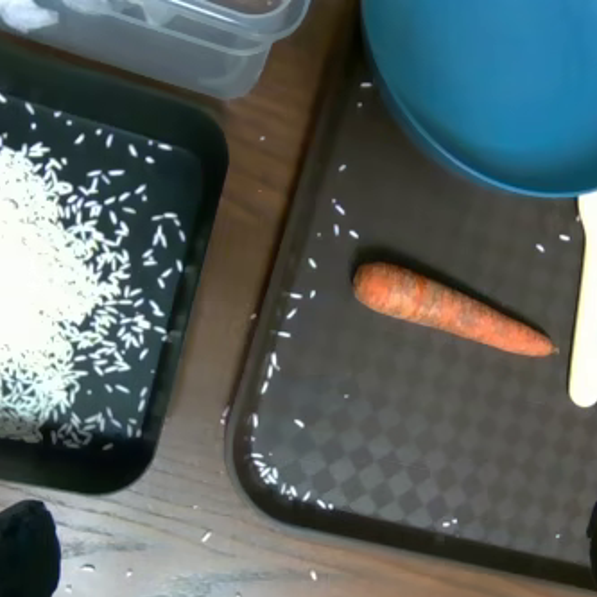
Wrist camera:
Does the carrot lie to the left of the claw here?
Nope.
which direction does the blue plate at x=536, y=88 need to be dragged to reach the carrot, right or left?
Left.
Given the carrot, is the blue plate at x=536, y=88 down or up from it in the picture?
Up.
